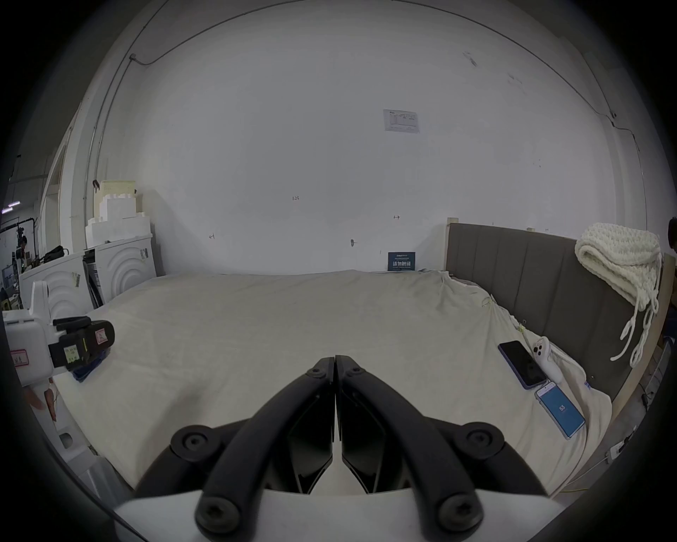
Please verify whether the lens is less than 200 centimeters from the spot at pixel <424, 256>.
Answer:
Yes
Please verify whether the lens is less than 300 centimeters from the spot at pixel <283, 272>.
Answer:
Yes
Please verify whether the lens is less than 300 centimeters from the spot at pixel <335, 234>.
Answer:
Yes
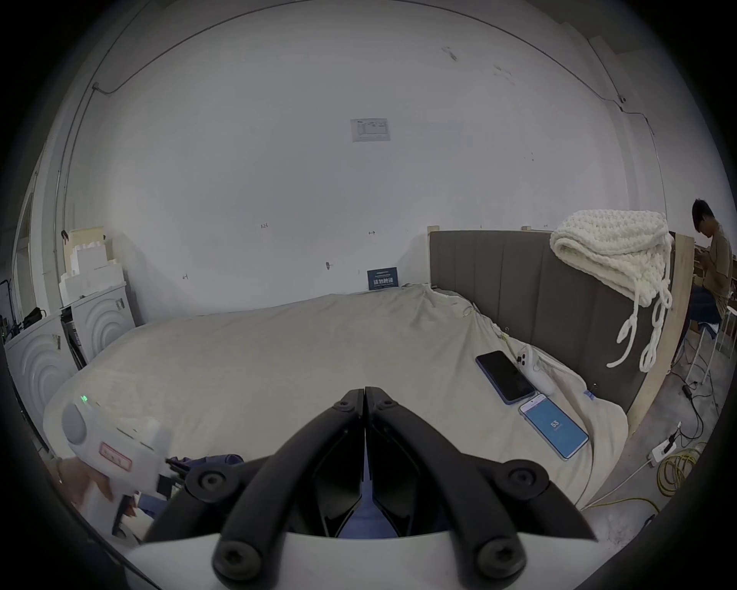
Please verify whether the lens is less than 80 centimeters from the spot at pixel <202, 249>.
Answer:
No
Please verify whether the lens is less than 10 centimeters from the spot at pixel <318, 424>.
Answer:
Yes
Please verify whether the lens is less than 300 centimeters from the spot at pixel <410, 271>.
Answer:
Yes
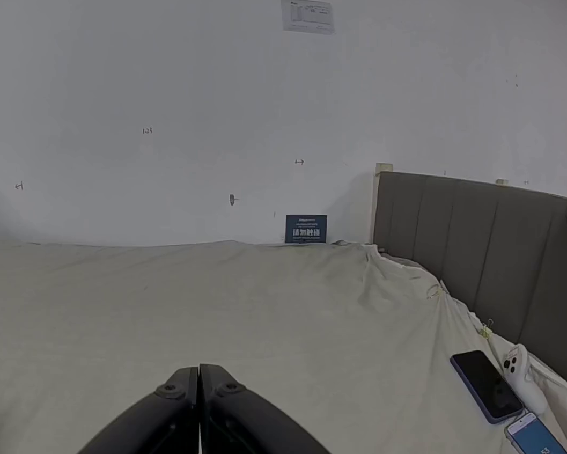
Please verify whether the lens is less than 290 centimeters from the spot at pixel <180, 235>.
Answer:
Yes
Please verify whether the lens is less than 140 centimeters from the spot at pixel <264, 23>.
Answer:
Yes
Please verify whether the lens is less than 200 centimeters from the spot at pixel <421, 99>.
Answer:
Yes
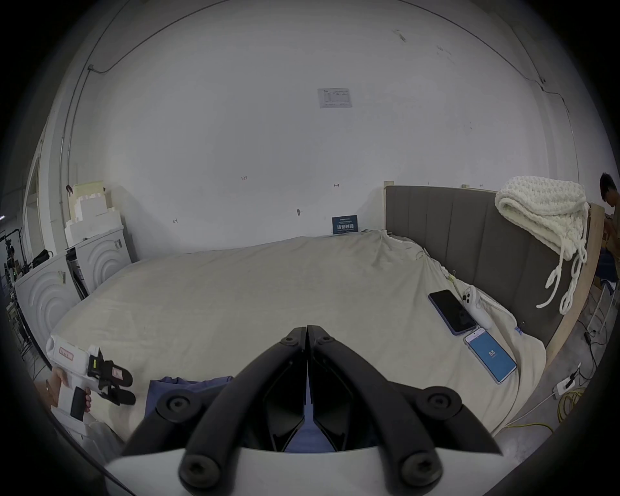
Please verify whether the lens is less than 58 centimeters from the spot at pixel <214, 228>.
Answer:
No
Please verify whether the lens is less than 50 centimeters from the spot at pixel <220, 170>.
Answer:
No
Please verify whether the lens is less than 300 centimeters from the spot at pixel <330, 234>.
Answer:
Yes
